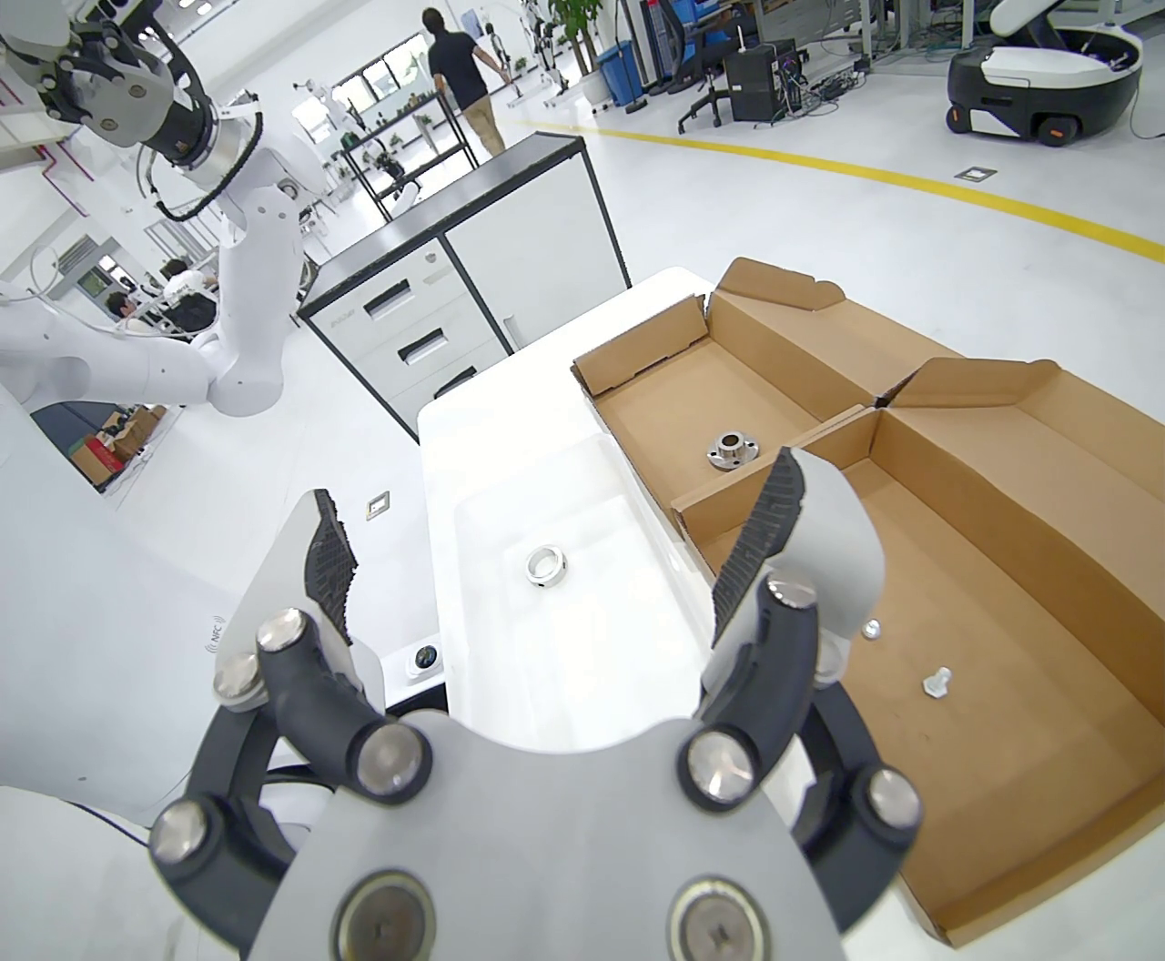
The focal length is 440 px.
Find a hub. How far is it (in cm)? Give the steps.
Location: (727, 450)
Edge pixels: (711, 463), (752, 438)
Apparent size = √((752 - 711)² + (463 - 438)²) = 48 px
Actual size ≈ 5.4 cm
Depth = focal length · actual size / apparent size = 440 · 5.4 / 48 = 49.5 cm
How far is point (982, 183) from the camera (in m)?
1.63
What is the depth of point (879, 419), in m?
0.40
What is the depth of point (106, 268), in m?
4.67
